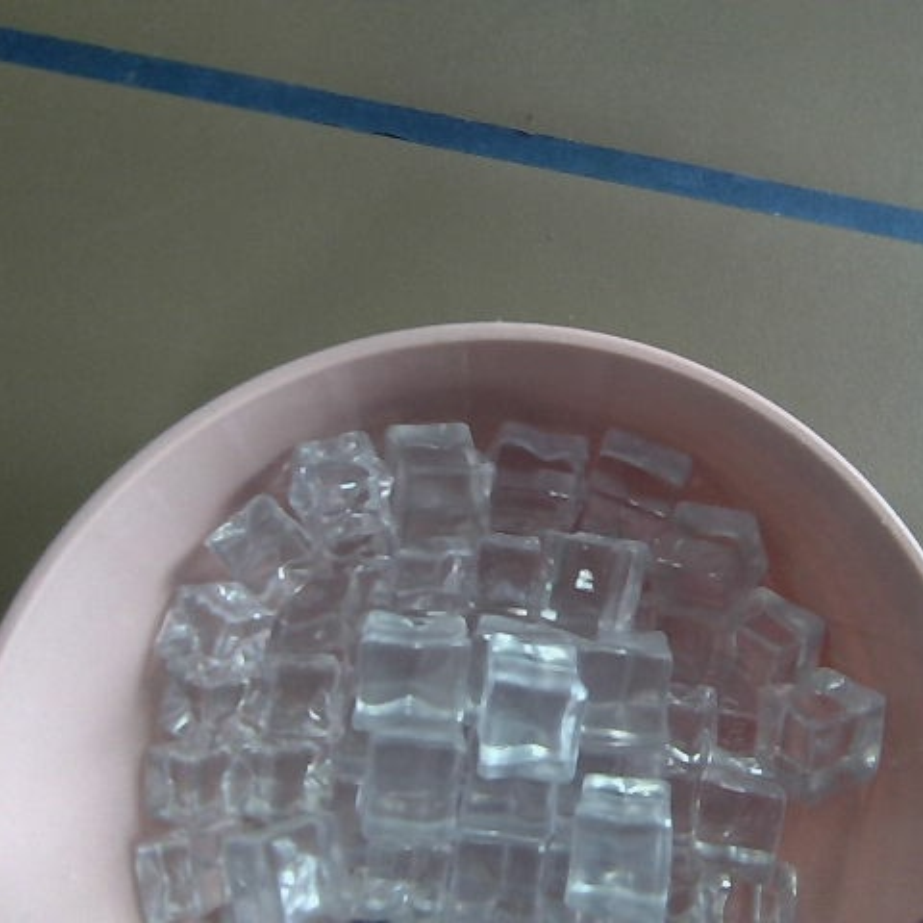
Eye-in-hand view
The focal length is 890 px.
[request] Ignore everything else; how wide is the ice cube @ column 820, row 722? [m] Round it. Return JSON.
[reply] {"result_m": 0.03}
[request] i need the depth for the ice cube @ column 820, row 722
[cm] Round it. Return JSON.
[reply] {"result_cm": 22}
